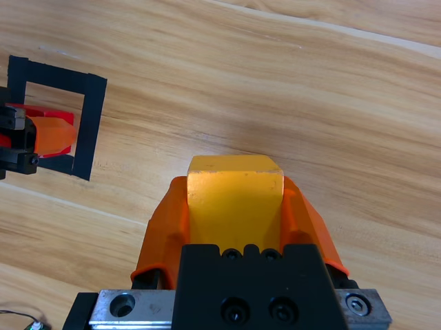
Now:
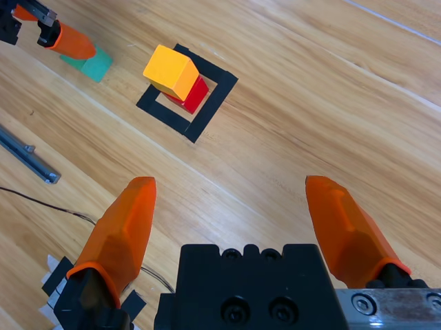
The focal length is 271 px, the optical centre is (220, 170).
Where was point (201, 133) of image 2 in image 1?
[92, 166]
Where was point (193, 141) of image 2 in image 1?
[87, 179]
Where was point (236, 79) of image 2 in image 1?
[105, 80]
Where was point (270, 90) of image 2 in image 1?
[152, 81]
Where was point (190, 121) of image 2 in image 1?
[72, 155]
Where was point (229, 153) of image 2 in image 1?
[134, 179]
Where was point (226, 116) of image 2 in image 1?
[112, 134]
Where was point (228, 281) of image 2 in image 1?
on the gripper
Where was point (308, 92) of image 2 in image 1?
[200, 67]
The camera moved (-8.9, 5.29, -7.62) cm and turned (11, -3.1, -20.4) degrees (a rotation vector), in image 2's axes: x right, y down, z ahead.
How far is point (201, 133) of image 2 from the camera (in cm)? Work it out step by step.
In image 1: (92, 166)
Lens distortion: small
Corrected for the turn = (92, 166) rotated by (-11, 3.1, 20.4) degrees = (109, 176)
Shift in x = 109 - 201 = -92 px
Pixels from centre = 109 - 220 = -111 px
Depth = (focal length · move right - pixels from centre · move ahead) / shift = (271 · (-8.9) - (-111) · (-7.62)) / (-92) = (-2411.9 - 845.82) / (-92) = -3257.72 / (-92) = 35.4 cm
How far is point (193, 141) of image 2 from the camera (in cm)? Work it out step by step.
In image 1: (87, 179)
Lens distortion: small
Corrected for the turn = (87, 179) rotated by (-11, 3.1, 20.4) degrees = (99, 186)
Shift in x = 99 - 193 = -94 px
Pixels from centre = 99 - 220 = -121 px
Depth = (focal length · move right - pixels from centre · move ahead) / shift = (271 · (-8.9) - (-121) · (-7.62)) / (-94) = (-2411.9 - 922.02) / (-94) = -3333.92 / (-94) = 35.5 cm
